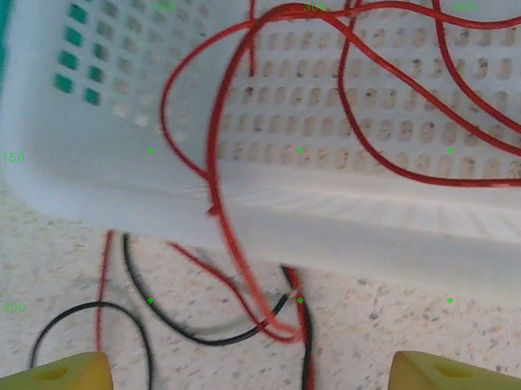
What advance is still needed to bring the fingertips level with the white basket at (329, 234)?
30 mm
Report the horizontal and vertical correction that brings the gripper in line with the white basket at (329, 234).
Right: 21 mm, then up: 19 mm
